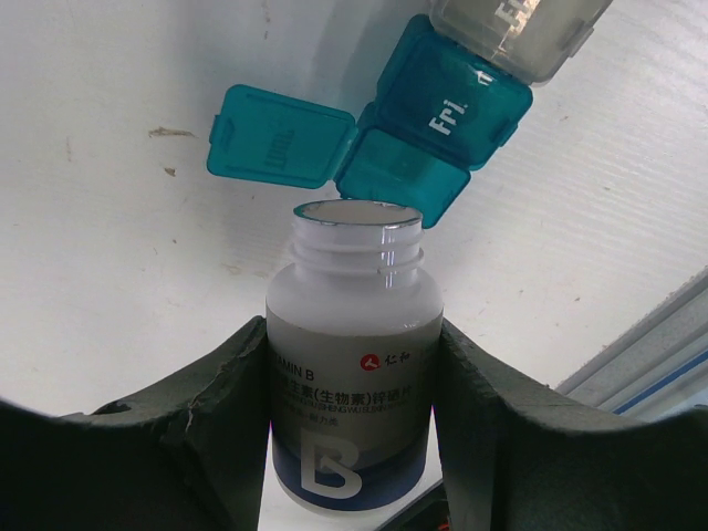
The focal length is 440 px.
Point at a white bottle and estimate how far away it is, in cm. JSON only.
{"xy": [355, 310], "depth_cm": 10.4}
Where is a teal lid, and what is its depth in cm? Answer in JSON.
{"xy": [269, 137], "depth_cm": 11.9}
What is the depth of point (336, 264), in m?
0.104
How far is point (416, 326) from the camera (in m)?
0.108
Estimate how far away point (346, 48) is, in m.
0.132
